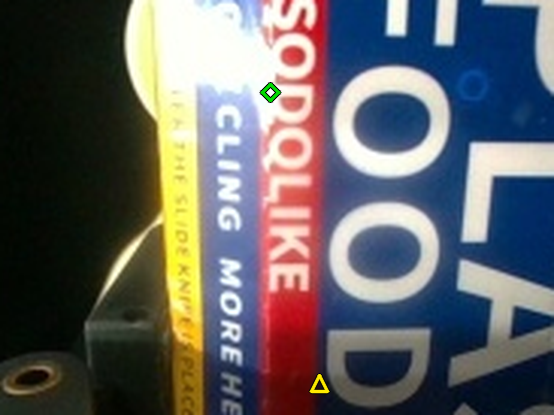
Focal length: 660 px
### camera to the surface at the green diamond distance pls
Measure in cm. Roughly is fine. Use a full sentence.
In camera coordinates, the surface at the green diamond has a depth of 6 centimetres.

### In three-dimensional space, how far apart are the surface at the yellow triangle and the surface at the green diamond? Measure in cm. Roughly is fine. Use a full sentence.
The real-world distance between the surface at the yellow triangle and the surface at the green diamond is approximately 3 centimetres.

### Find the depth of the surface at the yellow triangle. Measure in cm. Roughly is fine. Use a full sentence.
The camera is separated from the surface at the yellow triangle by 7 centimetres.

